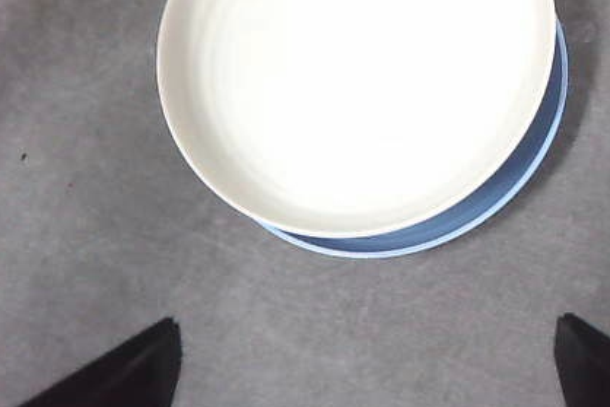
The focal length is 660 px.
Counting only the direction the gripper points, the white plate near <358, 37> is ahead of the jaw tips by 267 millimeters.
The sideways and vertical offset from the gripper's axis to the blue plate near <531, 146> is 81 millimeters right and 31 millimeters down.
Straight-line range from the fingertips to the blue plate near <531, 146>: 225 millimeters.
